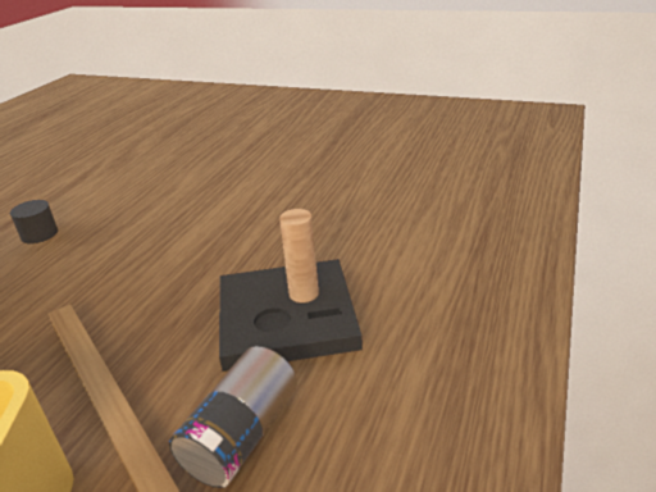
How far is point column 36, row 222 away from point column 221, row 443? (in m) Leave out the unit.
0.291
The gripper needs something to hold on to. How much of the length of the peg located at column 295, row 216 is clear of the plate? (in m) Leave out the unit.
0.056
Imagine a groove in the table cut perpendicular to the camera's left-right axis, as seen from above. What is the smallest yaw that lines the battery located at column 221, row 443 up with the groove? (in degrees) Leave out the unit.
30
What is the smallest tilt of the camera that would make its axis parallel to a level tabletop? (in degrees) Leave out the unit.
33
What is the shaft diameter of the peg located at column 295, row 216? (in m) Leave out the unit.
0.018
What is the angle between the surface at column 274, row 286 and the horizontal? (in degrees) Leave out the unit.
0
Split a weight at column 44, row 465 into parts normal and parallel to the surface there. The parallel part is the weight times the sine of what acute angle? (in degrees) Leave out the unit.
90
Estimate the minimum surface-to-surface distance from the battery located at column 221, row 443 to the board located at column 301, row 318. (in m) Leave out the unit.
0.013
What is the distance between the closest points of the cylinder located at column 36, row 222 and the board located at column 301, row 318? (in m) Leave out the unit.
0.172
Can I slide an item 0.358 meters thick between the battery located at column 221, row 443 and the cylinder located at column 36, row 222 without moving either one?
no
